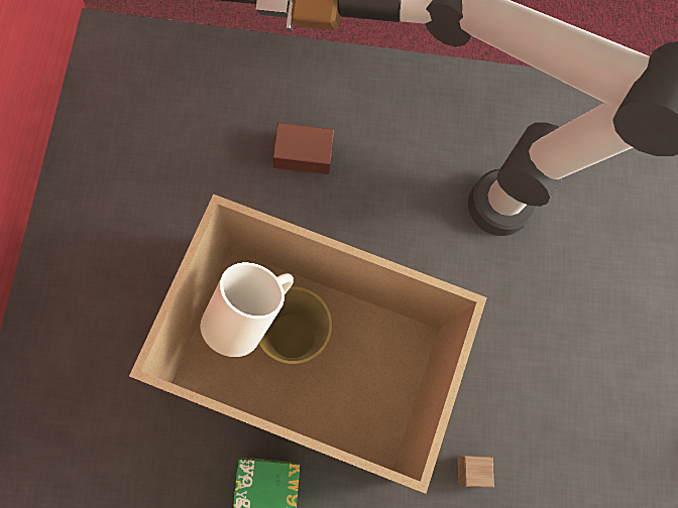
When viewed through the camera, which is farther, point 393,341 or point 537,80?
point 537,80

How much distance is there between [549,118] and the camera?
91.7 cm

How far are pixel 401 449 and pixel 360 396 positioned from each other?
0.252 feet

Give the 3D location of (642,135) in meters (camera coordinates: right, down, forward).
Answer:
(0.257, -0.100, 0.553)

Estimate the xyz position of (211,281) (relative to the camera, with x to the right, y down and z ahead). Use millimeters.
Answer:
(-155, 34, 780)

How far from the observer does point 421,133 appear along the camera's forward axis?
89.4cm

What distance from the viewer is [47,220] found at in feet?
2.68

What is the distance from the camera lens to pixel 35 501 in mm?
725

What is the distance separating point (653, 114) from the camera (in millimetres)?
526

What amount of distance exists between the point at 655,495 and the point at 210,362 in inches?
22.03

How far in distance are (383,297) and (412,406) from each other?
0.457 ft

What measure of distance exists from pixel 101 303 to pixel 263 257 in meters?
0.21

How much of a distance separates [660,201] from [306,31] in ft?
4.26

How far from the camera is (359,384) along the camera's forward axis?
0.79 m

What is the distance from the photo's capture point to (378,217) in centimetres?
85.5

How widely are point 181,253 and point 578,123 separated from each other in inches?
19.26

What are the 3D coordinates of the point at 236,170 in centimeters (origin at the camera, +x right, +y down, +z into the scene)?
(-13.7, -11.1, 85.6)

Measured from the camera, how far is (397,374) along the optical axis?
79.6cm

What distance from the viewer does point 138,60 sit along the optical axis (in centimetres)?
89.0

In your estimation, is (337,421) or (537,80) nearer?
(337,421)
